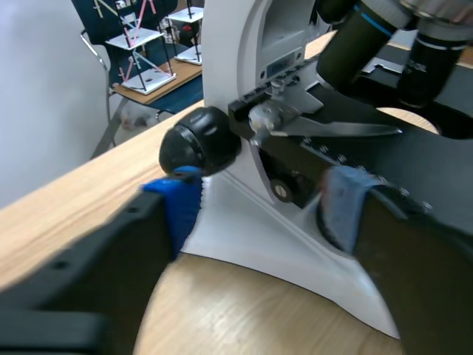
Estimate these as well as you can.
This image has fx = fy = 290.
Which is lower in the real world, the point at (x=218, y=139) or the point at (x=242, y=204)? the point at (x=242, y=204)
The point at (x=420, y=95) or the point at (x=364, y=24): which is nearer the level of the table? the point at (x=420, y=95)
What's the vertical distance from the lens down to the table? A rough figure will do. about 28 centimetres
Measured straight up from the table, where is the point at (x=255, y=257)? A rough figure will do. about 4 centimetres
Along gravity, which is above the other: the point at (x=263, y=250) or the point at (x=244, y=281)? the point at (x=263, y=250)
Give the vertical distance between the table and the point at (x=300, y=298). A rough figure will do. about 0 centimetres
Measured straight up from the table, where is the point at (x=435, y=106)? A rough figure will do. about 18 centimetres
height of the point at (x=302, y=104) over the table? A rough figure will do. about 18 centimetres
